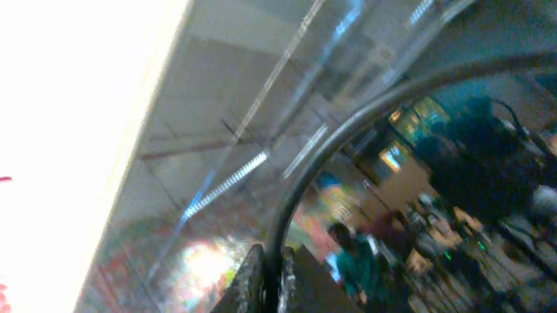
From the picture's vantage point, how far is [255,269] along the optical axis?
0.073m

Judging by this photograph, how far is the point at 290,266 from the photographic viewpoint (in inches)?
2.96
